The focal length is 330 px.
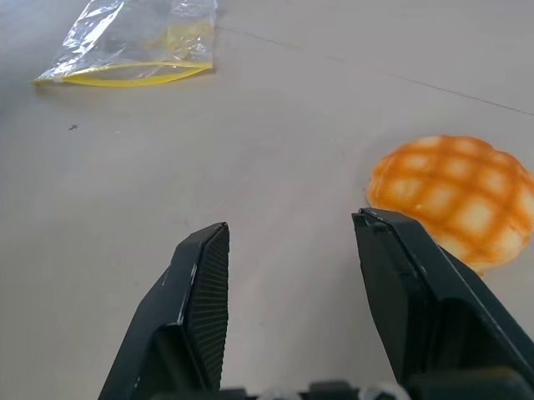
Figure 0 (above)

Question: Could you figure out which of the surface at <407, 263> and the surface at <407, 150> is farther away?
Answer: the surface at <407, 150>

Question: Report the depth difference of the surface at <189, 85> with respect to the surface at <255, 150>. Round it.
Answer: approximately 2 inches

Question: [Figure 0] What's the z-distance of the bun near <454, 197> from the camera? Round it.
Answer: approximately 6 inches

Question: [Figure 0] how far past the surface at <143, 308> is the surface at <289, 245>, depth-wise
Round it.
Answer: approximately 4 inches

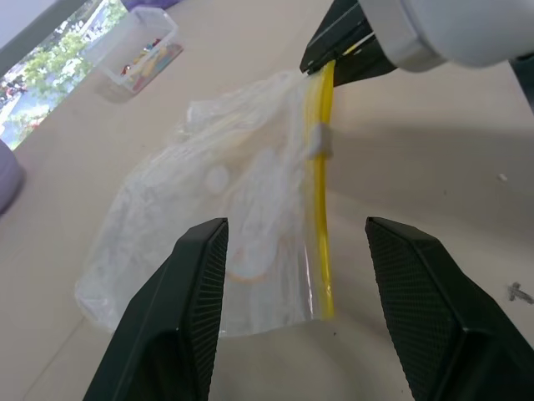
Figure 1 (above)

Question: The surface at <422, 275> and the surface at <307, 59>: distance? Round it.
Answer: approximately 4 inches

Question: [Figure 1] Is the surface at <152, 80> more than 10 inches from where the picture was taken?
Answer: yep

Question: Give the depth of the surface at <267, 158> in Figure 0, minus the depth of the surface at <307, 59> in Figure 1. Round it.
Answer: 3 inches

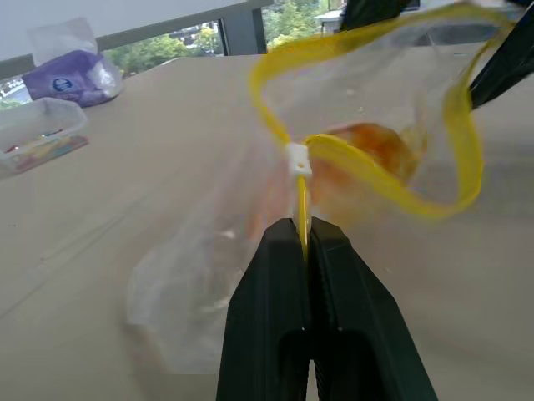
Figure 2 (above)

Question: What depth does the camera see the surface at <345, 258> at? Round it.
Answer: approximately 3 inches

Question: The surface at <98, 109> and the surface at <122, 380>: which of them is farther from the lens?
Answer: the surface at <98, 109>

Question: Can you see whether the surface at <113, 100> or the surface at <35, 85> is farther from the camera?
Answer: the surface at <113, 100>

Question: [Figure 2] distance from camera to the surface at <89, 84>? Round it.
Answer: approximately 19 inches

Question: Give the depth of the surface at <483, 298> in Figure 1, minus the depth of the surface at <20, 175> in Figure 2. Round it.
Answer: -11 inches

